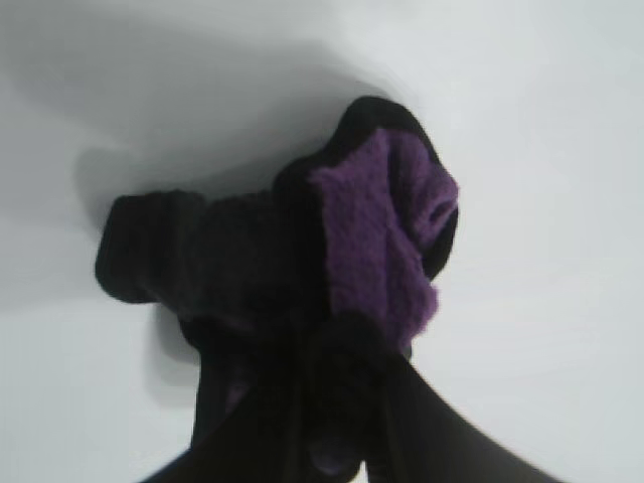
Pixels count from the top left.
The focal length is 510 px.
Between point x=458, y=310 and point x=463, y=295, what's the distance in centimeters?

About 0.7 centimetres

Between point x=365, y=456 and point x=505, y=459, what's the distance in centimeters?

About 3.7 centimetres

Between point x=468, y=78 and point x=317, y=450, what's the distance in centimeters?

About 11.3 centimetres

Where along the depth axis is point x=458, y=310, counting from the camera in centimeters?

About 19.3 centimetres

